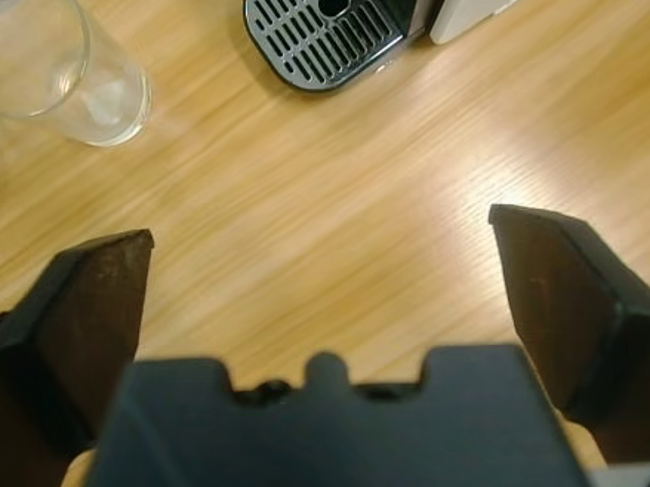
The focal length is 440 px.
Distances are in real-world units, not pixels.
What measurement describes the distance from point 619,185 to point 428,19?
0.164m

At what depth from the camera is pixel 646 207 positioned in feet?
0.946

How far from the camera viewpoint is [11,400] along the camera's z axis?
0.071 meters

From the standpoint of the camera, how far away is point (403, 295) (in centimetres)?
29.4

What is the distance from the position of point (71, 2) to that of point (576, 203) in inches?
12.29

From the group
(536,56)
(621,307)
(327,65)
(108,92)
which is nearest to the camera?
(621,307)

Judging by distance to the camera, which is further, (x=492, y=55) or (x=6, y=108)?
(x=492, y=55)

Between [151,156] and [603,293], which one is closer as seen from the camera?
[603,293]

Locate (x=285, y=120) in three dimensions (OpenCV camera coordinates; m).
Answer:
(-0.026, -0.081, 0.293)

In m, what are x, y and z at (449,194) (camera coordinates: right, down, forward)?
(0.082, -0.032, 0.291)

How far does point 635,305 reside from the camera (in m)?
0.072

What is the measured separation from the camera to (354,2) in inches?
10.45

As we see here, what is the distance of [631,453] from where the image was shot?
0.249 feet

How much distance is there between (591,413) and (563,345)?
0.044 ft

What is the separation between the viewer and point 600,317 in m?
0.077

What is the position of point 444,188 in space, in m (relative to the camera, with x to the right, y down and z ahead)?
(0.079, -0.036, 0.291)

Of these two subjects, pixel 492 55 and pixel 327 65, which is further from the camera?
pixel 492 55

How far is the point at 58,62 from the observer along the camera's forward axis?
0.961 ft

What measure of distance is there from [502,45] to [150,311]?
29.2cm

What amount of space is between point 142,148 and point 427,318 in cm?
22.2

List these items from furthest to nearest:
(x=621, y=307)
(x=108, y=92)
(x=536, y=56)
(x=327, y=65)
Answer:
(x=536, y=56), (x=327, y=65), (x=108, y=92), (x=621, y=307)

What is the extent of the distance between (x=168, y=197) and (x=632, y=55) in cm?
31.8

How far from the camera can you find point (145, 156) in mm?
296
